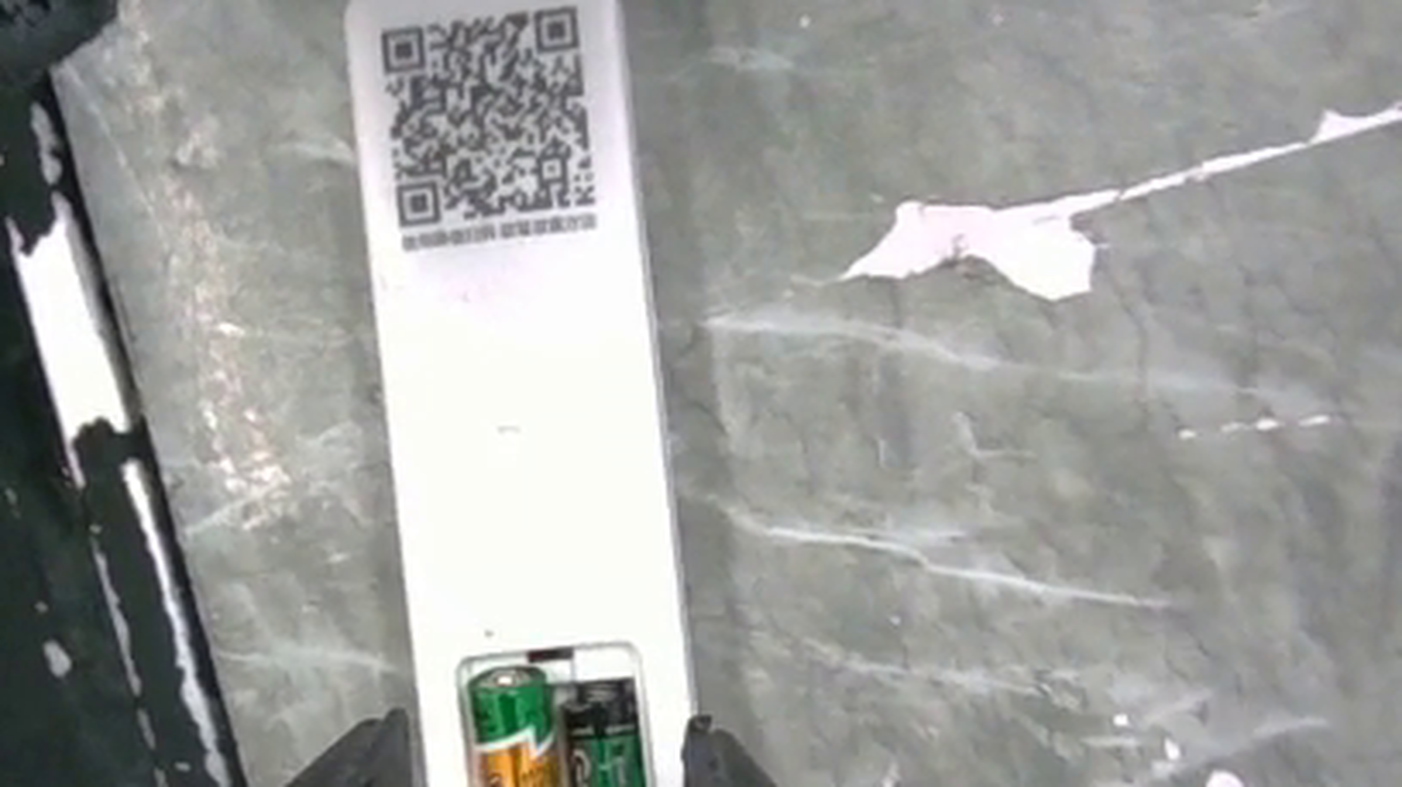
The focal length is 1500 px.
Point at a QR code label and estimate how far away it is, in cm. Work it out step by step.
Position in the image: (482, 70)
Opposite edges: (477, 19), (500, 237)
Size in the image = √((500 - 477)² + (237 - 19)²) = 219 px
Actual size ≈ 2.8 cm
Depth = focal length · actual size / size in the image = 1500 · 2.8 / 219 = 19.2 cm
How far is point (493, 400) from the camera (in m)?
0.190
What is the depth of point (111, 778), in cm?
21.8
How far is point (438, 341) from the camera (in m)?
0.190
